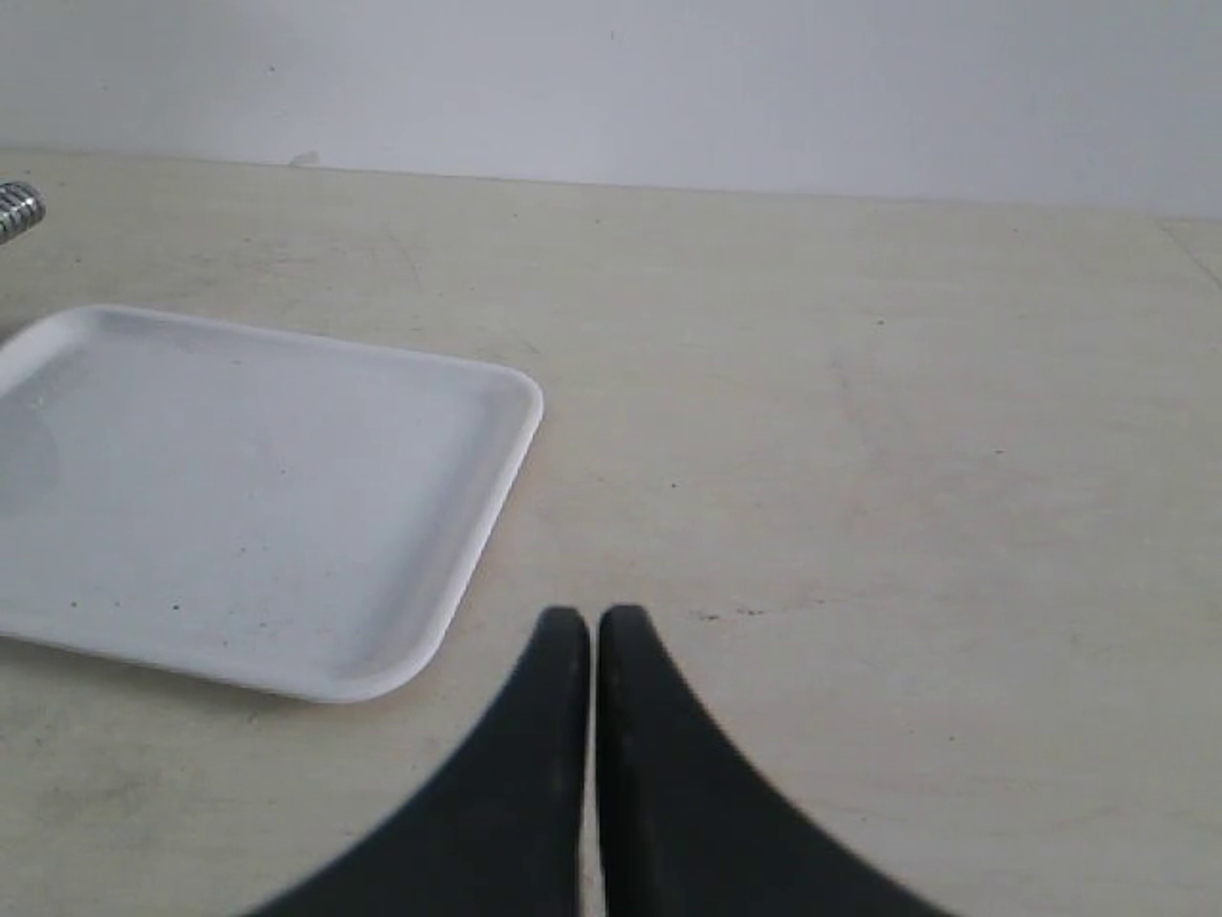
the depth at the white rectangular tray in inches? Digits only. 14.8
